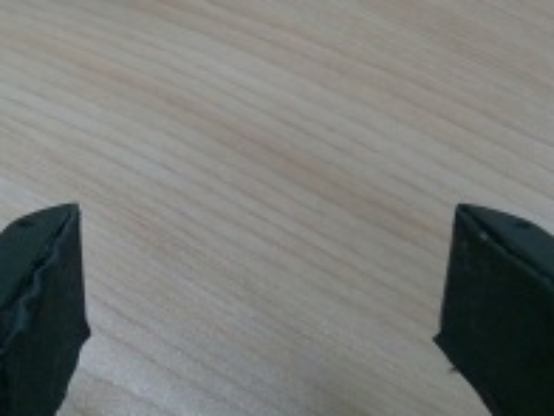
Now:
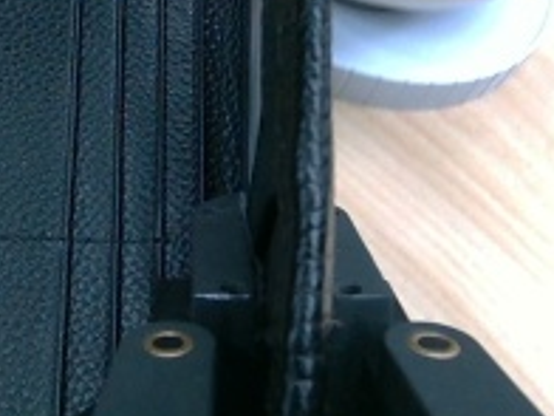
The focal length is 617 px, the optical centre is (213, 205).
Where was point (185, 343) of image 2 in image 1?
on the gripper
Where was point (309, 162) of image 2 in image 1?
moved
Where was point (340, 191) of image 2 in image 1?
[33, 39]
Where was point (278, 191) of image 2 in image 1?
on the gripper
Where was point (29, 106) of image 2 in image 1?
out of view
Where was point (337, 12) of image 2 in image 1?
out of view
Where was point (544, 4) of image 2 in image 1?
out of view
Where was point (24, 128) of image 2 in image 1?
out of view
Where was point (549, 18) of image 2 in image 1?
out of view
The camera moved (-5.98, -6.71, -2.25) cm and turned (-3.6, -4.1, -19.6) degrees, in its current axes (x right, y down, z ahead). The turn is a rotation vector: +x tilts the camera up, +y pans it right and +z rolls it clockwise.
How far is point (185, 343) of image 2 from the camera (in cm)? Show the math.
Same point in image 1: it moves with the camera, so can't triangulate
Depth by eye ≈ 7.2 cm
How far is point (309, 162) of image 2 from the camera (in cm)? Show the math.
Same point in image 1: it moved, so can't triangulate
Depth by eye ≈ 7.1 cm
